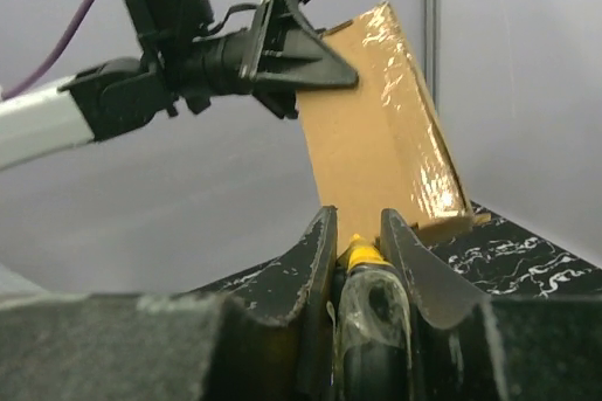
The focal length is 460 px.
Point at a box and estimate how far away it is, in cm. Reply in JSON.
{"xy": [374, 137], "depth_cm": 32.5}
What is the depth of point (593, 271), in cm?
82.9
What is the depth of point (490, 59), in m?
0.932
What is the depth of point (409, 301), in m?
0.076
